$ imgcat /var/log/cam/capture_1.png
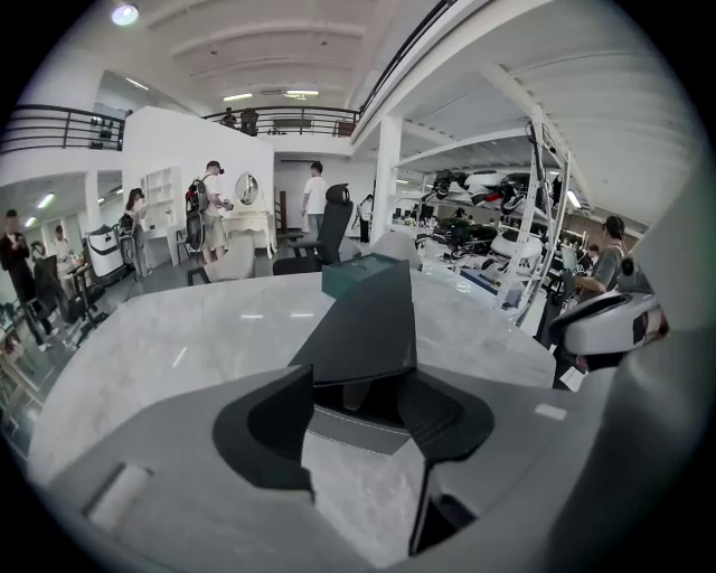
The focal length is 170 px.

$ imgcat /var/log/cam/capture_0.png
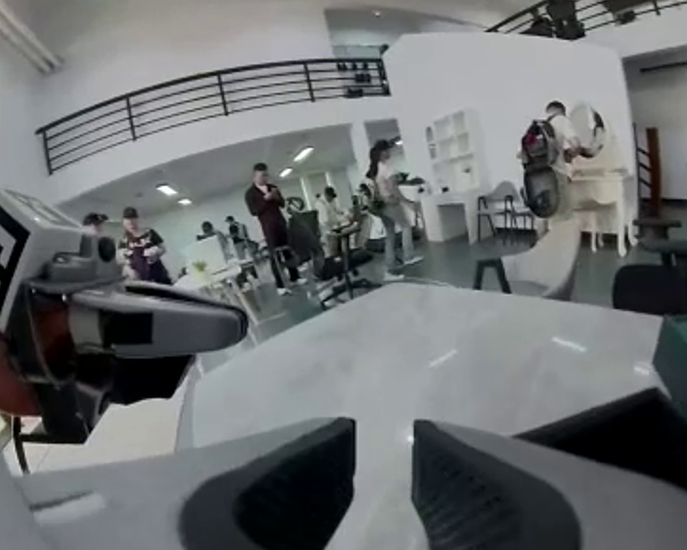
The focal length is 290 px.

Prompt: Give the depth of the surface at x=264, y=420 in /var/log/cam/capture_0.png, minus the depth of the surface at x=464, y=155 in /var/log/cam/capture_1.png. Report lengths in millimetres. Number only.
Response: -693

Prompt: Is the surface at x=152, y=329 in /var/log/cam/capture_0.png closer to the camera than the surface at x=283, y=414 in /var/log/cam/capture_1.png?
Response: nope

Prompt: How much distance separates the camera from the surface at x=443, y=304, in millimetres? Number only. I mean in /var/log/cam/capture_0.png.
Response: 673

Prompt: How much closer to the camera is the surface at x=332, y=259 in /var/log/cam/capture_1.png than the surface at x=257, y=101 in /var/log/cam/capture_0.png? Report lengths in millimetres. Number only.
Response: 2920

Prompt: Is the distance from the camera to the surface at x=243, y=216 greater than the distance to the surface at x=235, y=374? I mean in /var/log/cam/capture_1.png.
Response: yep

